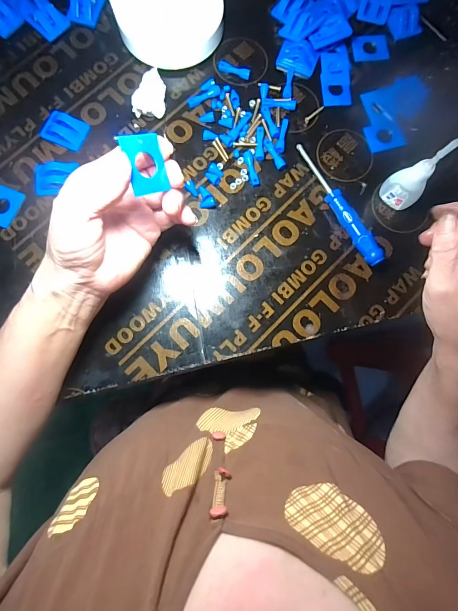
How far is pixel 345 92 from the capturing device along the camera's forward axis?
0.368m

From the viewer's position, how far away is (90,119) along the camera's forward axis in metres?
0.355

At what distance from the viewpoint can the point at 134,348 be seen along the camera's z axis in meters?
0.318

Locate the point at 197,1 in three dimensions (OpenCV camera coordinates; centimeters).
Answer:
(-3.5, -34.2, 36.0)

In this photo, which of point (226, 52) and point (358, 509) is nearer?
point (358, 509)

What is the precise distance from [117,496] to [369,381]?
87.7 centimetres

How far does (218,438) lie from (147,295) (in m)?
0.153

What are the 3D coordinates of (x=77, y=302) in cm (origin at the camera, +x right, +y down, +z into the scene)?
(-12.4, -0.2, 26.2)

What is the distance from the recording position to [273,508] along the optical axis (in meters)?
0.209

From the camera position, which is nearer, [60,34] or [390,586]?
[390,586]

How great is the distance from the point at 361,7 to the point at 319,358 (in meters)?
0.855

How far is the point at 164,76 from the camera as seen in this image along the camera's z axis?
36.5cm

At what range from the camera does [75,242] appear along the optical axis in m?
0.231

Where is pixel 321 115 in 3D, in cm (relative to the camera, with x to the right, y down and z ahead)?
(10.4, -21.6, 36.3)

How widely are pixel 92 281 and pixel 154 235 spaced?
0.227 ft

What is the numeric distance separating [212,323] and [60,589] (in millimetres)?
217

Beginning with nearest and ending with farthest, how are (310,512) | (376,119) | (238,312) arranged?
1. (310,512)
2. (238,312)
3. (376,119)

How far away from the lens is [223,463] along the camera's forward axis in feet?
0.825

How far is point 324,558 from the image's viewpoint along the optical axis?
7.13 inches

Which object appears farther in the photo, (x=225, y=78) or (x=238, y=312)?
(x=225, y=78)

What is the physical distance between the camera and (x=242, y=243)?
1.110 feet

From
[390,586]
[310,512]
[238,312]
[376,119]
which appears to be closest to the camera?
[390,586]

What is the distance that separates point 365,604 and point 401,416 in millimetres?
230
